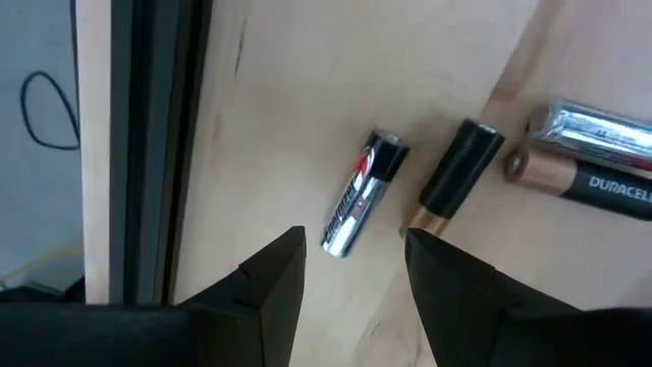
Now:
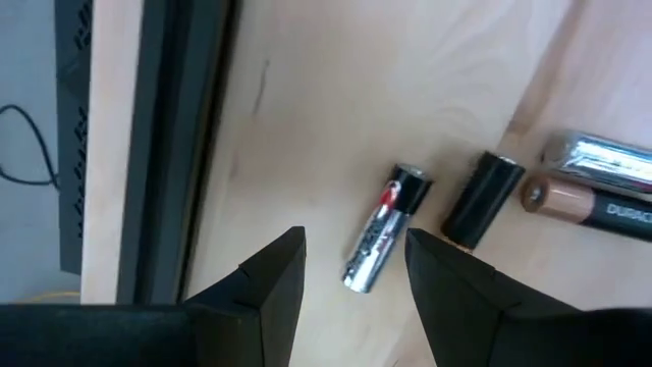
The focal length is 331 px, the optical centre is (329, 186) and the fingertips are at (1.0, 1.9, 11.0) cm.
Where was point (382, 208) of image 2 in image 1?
[358, 174]
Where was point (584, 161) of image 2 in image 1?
[568, 131]
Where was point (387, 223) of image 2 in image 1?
[364, 190]
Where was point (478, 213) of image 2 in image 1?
[456, 182]
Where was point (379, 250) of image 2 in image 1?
[356, 216]
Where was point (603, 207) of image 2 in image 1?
[585, 180]
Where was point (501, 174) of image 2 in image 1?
[480, 143]
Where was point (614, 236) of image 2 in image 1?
[596, 209]
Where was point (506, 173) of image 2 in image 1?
[485, 142]
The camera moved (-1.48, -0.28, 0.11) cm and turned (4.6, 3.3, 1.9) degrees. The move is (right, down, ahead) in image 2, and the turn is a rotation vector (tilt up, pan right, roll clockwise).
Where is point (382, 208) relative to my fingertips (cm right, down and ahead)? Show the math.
Same point in image 1: (358, 174)
Lens distortion: small
Without the rotation = (358, 174) rotated by (-4.6, -3.3, -1.9) degrees = (339, 200)
Shift in x = 339 - 382 = -43 px
Pixels from centre = 339 - 329 = 10 px
Depth = (focal length × move right - pixels from centre × move ahead) / shift = (331 × (-1.48) - 10 × 0.11) / (-43) = (-489.88 - 1.1) / (-43) = -490.98 / (-43) = 11.4 cm
Right of the camera = (x - centre x) × depth / focal length = (382 - 329) × 11.4 / 331 = 1.8 cm
Down from the camera = (y - centre y) × depth / focal length = (208 - 186) × 11.4 / 331 = 0.8 cm
From the fingertips = (right, down, depth) - fingertips = (1.8, 0.8, 11.4) - (1.0, 1.9, 11.0) = (0.8, -1.1, 0.4) cm
If I closed now, would that point be between the fingertips? maybe
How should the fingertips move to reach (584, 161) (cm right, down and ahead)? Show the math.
Same point in image 1: (568, 131)
Lens distortion: small
Without the rotation = (568, 131) rotated by (-4.6, -3.3, -1.9) degrees = (536, 152)
Shift in x = 536 - 584 = -48 px
Pixels from centre = 536 - 329 = 207 px
Depth = (focal length × move right - pixels from centre × move ahead) / shift = (331 × (-1.48) - 207 × 0.11) / (-48) = (-489.88 - 22.77) / (-48) = -512.65 / (-48) = 10.7 cm
Right of the camera ≈ 8.4 cm
Down from the camera ≈ -0.8 cm
From the fingertips = (right, down, depth) - fingertips = (8.4, -0.8, 10.7) - (1.0, 1.9, 11.0) = (7.4, -2.7, -0.3) cm
If I closed now, would that point be between the fingertips? no
